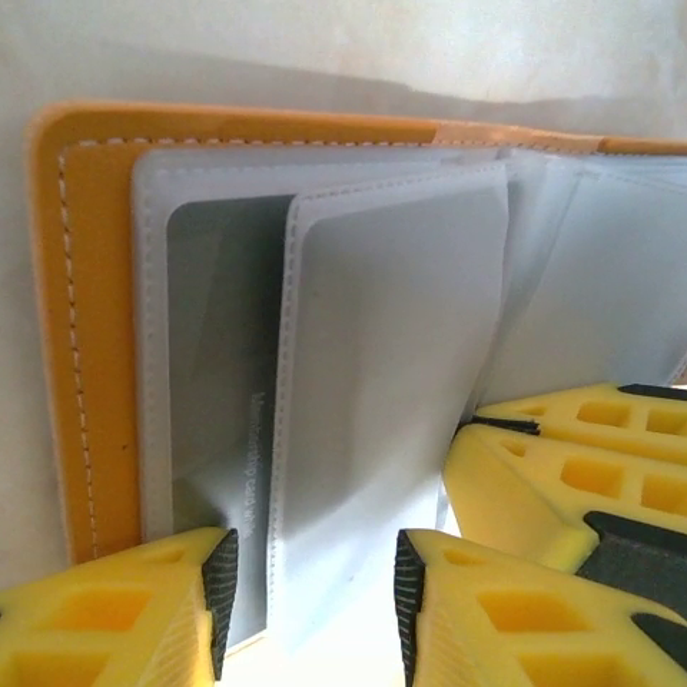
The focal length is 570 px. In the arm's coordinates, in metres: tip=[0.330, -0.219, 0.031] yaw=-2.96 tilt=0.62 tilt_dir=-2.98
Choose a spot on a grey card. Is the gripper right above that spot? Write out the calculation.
Grey card: pixel (218, 400)
Where the gripper would land: (292, 531)
Error right in the picture: about -0.011 m
Error up in the picture: about 0.029 m
Picture right, in the arm's axes = (cos(yaw), sin(yaw)) = (cos(-2.96), sin(-2.96)) = (-0.984, -0.181)
Picture up, in the arm's axes = (-sin(yaw), cos(yaw)) = (0.181, -0.984)
Move = error right * picture right + error up * picture up = -0.011 * (-0.984, -0.181) + 0.029 * (0.181, -0.984) = (0.016, -0.027) m
New position = tip + move = (0.330, -0.219) + (0.016, -0.027) = (0.346, -0.246) m
Length of the move = sqrt(0.016^2 + (-0.027)^2) = 0.031 m
Lined up (within 0.02 m)? 0.031 >= 0.02, so no
